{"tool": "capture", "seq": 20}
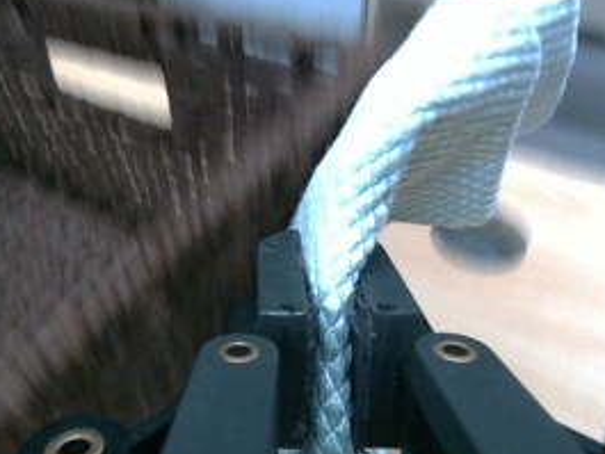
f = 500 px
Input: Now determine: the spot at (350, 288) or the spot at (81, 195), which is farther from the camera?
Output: The spot at (81, 195).
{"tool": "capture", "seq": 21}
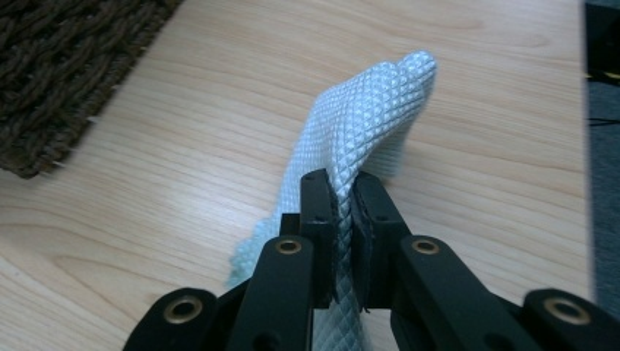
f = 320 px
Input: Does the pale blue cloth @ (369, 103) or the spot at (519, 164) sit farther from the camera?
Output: The spot at (519, 164).
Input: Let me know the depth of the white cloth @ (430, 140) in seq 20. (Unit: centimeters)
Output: 9.6 centimeters.
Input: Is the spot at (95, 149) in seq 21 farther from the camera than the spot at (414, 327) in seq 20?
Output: Yep.
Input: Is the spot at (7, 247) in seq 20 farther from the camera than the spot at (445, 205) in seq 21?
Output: Yep.
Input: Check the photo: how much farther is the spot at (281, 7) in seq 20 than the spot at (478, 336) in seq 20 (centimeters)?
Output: 126.3 centimeters.
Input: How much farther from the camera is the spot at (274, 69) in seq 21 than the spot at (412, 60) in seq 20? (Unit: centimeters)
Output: 10.3 centimeters.
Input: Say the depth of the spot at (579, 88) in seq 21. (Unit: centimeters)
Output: 18.9 centimeters.
